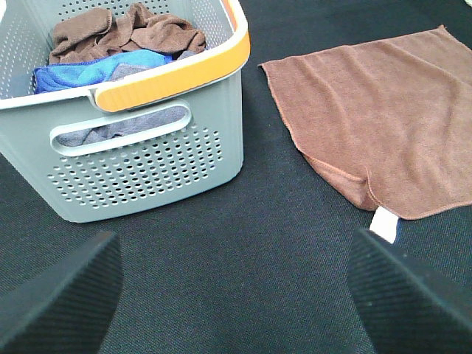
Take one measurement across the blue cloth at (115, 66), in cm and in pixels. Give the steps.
Actual span ≈ 18.5 cm
Edges: (35, 80), (170, 58)
Span in pixels = √((170 − 35)² + (80 − 58)²) = 137 px
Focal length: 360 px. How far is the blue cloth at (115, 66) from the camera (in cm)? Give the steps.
Depth = focal length × actual span / span in pixels = 360 × 18.5 / 137 = 48.6 cm
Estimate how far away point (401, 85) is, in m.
0.548
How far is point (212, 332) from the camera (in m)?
0.340
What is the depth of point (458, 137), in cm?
47.2
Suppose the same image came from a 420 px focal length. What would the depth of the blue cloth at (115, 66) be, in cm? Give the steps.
Depth = focal length × actual span / span in pixels = 420 × 18.5 / 137 = 56.7 cm
